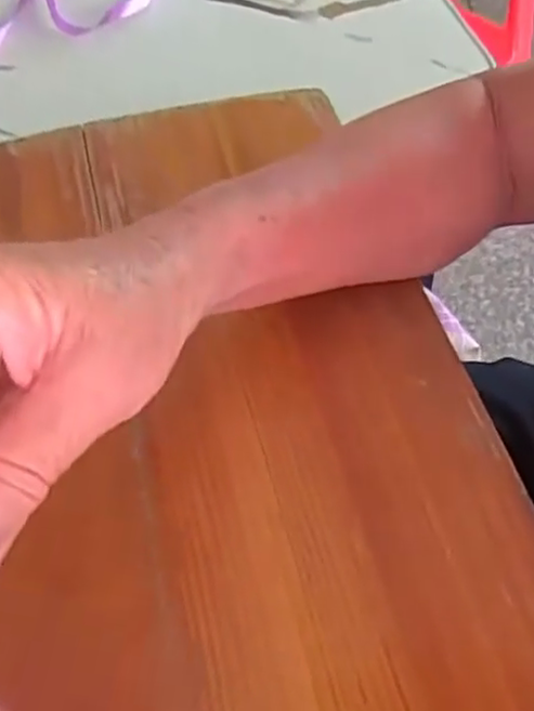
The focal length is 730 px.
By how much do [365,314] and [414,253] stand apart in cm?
3.6

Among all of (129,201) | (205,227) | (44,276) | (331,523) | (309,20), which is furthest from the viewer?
(309,20)

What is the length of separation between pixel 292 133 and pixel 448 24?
19.8 cm

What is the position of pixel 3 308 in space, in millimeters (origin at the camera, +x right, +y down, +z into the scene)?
(-66, -12, 191)

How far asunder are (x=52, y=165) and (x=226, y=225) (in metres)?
0.18

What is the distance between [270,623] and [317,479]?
57mm

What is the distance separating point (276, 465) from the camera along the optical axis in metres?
0.30

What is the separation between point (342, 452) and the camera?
30.4cm

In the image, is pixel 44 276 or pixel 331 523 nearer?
pixel 44 276

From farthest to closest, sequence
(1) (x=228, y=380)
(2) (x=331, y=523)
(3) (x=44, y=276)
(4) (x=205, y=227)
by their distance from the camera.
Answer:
(1) (x=228, y=380) → (2) (x=331, y=523) → (4) (x=205, y=227) → (3) (x=44, y=276)

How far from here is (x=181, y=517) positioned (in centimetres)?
30.0

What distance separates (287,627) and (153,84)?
42.7 cm

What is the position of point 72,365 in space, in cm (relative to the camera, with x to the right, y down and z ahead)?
(-5.1, 0.2, 19.9)

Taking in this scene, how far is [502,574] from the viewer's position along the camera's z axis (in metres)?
0.27

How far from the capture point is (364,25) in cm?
52.2

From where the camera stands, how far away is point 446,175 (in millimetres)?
327

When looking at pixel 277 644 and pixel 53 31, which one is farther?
pixel 53 31

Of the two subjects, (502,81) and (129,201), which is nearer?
(502,81)

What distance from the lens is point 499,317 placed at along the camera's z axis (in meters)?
1.21

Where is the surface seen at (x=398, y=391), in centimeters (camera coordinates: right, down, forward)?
(5.8, 1.6, 31.9)

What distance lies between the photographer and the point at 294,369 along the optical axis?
0.33 m

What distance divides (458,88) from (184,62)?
0.27 metres

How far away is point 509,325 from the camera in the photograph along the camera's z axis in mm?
1207
